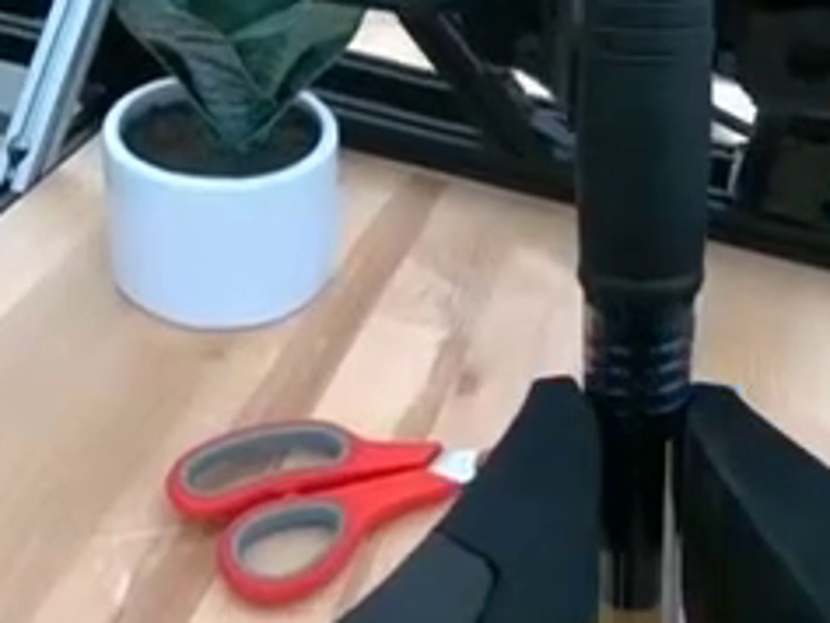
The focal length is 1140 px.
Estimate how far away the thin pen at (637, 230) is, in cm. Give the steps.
Actual size ≈ 1.1 cm
Edges: (579, 229), (705, 232)
Size in pixels = √((705 - 579)² + (232 - 229)²) = 126 px
Depth = focal length × actual size / size in pixels = 1140 × 1.1 / 126 = 10.0 cm
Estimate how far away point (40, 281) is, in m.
0.49
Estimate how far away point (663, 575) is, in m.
0.11
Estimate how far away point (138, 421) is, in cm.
43.5
